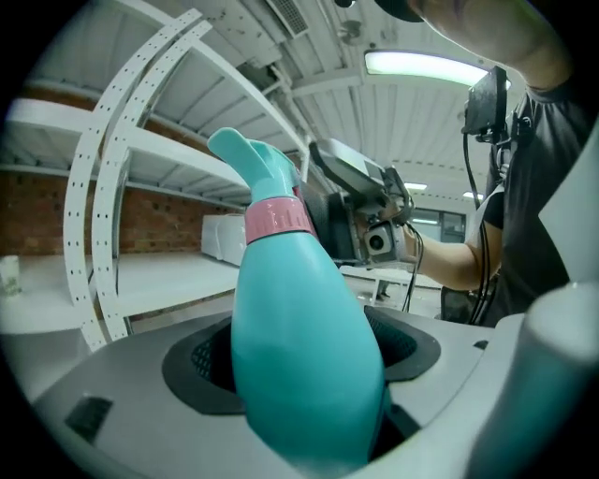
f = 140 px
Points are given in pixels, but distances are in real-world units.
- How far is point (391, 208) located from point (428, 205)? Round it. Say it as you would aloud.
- four hundred seventy-eight centimetres
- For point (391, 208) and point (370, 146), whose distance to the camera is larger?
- point (370, 146)
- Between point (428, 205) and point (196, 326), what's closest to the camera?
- point (196, 326)
